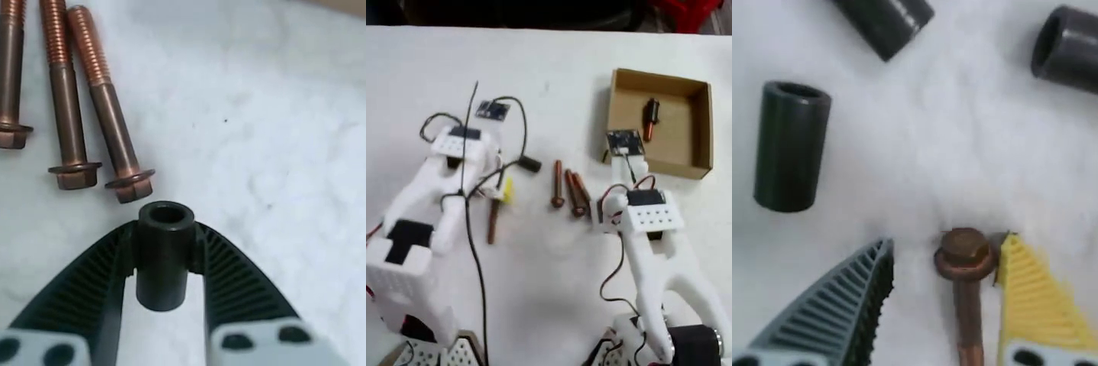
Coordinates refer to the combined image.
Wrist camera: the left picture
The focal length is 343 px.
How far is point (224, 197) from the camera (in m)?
0.15
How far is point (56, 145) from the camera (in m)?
0.15
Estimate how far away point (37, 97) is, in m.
0.14
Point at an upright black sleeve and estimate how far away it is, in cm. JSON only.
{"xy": [162, 267], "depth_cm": 11.7}
